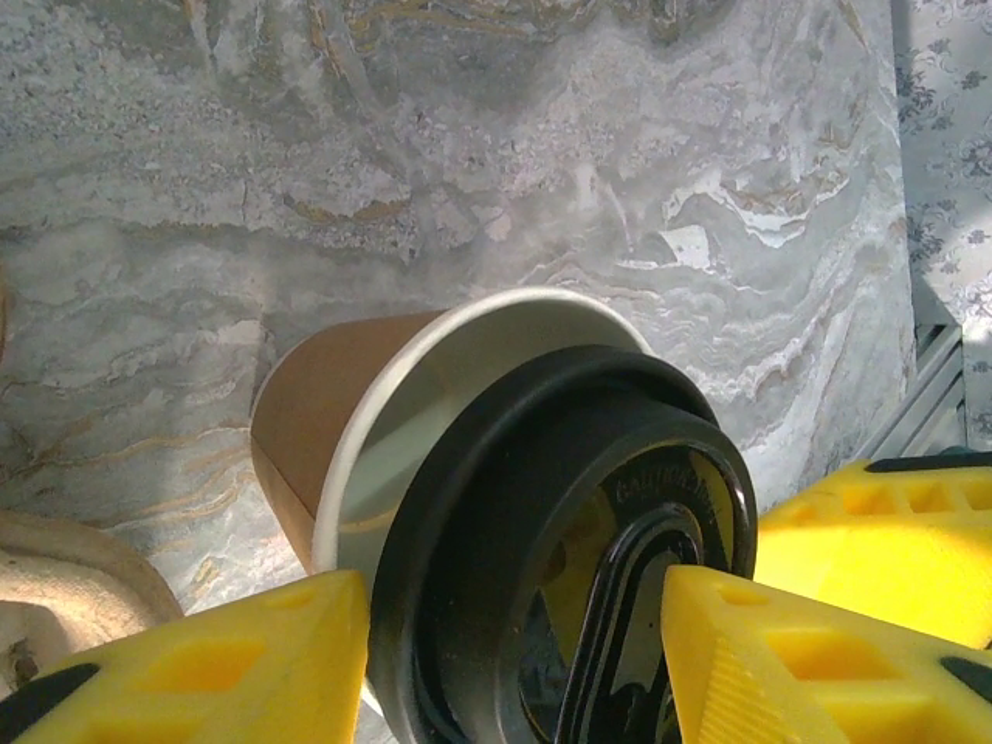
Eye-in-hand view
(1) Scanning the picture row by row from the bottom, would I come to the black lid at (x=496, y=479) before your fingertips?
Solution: no
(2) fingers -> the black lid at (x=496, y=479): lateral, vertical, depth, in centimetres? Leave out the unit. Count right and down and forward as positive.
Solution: -0.2, -1.6, 1.0
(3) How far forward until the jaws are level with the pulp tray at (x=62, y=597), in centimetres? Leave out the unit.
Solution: 0.6
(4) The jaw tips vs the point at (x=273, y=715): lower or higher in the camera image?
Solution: higher
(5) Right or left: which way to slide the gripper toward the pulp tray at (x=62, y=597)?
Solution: left
